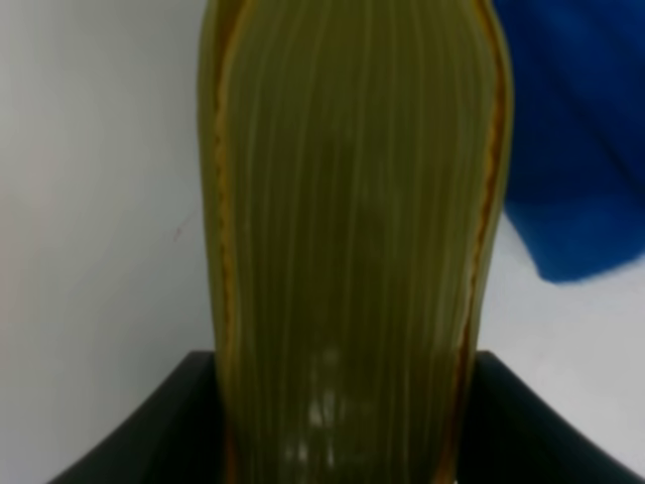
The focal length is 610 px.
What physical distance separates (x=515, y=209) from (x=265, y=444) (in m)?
0.11

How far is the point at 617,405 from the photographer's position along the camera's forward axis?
187mm

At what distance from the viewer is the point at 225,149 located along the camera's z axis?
9.1 centimetres

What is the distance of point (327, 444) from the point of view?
0.09m

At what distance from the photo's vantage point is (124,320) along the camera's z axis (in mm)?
204

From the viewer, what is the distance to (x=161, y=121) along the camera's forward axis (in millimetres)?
191

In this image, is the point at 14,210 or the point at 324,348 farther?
the point at 14,210

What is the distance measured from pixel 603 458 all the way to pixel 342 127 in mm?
55

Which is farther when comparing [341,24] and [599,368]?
[599,368]

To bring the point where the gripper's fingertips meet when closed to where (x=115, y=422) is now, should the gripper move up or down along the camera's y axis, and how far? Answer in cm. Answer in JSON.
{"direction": "down", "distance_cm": 3.1}

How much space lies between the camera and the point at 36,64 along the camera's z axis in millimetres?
193

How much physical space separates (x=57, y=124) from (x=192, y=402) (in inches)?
5.38

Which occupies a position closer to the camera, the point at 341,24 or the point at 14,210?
the point at 341,24

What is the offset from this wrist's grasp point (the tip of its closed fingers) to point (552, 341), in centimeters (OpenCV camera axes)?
(6.6, 0.0, 6.6)

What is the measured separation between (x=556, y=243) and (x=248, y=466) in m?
0.12

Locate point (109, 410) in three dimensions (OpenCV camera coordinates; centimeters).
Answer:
(-7.3, 5.7, 21.0)

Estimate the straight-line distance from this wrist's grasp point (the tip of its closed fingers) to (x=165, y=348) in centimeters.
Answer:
10.0

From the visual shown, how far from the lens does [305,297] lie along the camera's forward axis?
0.09 m

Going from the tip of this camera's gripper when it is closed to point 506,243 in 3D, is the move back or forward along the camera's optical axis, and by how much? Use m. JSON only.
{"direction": "forward", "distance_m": 0.064}

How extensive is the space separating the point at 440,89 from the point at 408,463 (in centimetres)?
5.8

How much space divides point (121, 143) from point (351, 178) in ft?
0.43

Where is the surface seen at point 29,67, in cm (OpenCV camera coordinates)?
(-9.2, -5.5, 19.3)

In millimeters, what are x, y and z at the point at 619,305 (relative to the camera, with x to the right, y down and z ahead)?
(87, 18, 182)

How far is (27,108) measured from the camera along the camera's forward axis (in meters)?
0.20

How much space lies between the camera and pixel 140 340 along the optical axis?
204 millimetres
